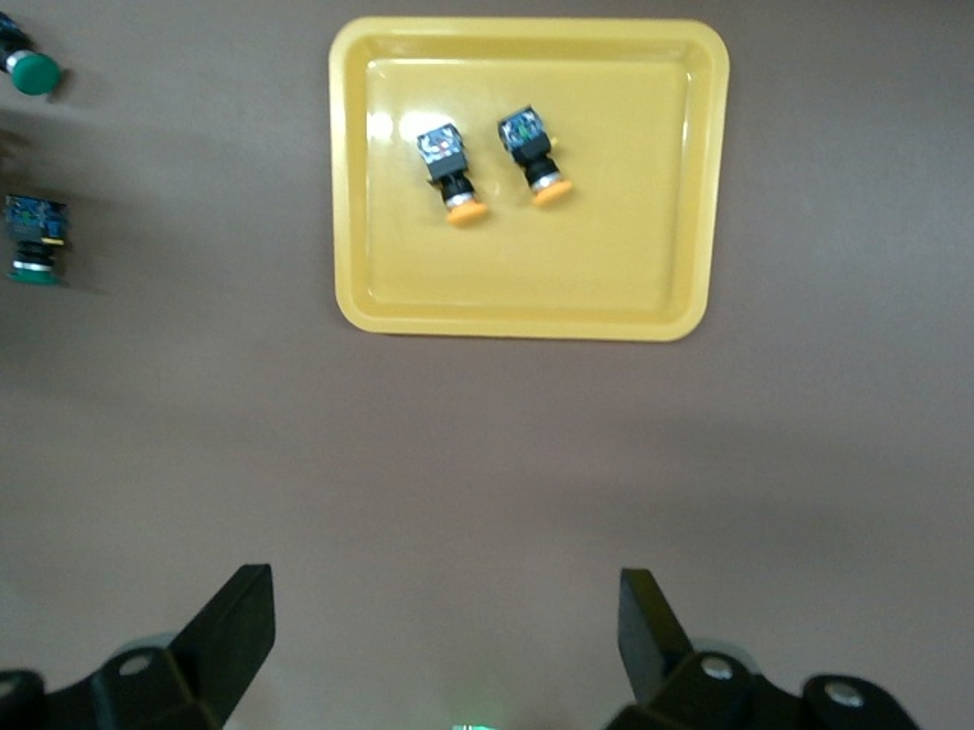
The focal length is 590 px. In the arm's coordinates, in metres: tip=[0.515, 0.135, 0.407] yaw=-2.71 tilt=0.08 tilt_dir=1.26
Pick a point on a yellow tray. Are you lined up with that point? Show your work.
Yellow tray: pixel (611, 262)
Where the gripper would land: (499, 354)
Offset right in the image ≈ 0.104 m
Offset up in the image ≈ 0.085 m
Image right, in the arm's axes = (cos(yaw), sin(yaw)) = (cos(-2.71), sin(-2.71)) = (-0.908, -0.418)
Image up, in the arm's axes = (-sin(yaw), cos(yaw)) = (0.418, -0.908)
Move = offset right · image right + offset up · image up = 0.104 · (-0.908, -0.418) + 0.085 · (0.418, -0.908) = (-0.059, -0.121) m
New position = tip + move = (0.515, 0.135) + (-0.059, -0.121) = (0.456, 0.014) m
Length of the move = √((-0.059)² + (-0.121)²) = 0.135 m
Lined up (within 0.02 m)? 0.135 ≥ 0.02, so no
